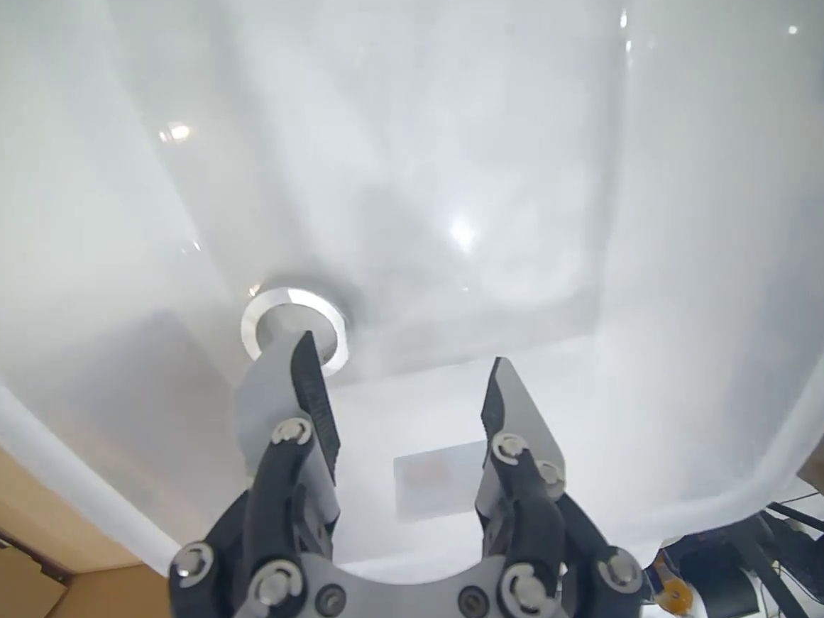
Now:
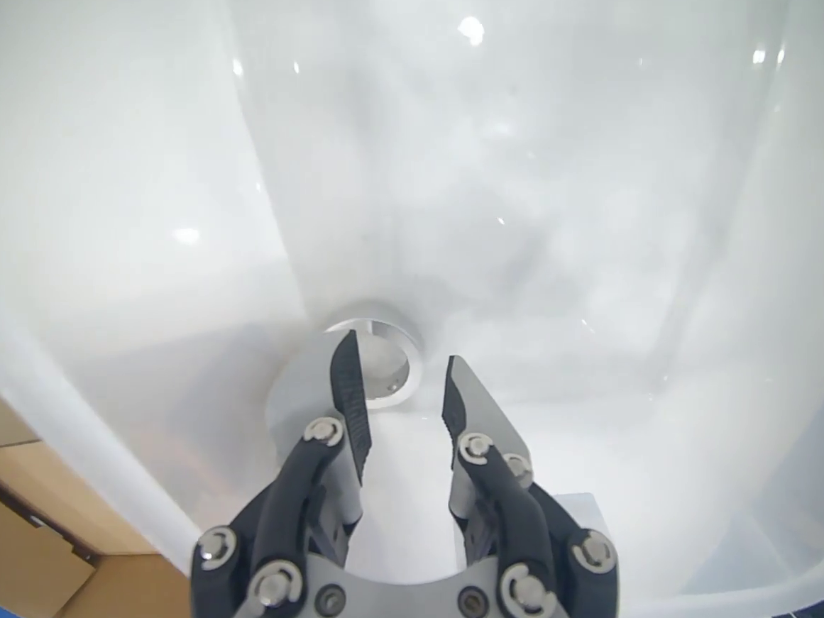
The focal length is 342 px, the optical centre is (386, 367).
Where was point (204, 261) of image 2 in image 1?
[120, 250]
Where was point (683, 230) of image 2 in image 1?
[578, 177]
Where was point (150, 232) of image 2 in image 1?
[65, 226]
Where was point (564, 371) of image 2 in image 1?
[491, 330]
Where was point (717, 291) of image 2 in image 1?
[624, 235]
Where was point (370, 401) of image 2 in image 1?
hidden
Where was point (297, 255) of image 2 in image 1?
[209, 235]
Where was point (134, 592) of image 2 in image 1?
[107, 606]
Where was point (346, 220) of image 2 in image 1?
[250, 196]
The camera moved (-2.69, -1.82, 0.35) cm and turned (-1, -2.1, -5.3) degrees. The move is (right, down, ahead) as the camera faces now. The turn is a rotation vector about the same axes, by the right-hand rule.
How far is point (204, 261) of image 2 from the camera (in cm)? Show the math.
Same point in image 1: (120, 250)
Lens distortion: too large to triangulate
Depth: about 13.7 cm
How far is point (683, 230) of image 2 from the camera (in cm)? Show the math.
Same point in image 1: (578, 177)
Lens distortion: too large to triangulate
Depth: about 12.5 cm
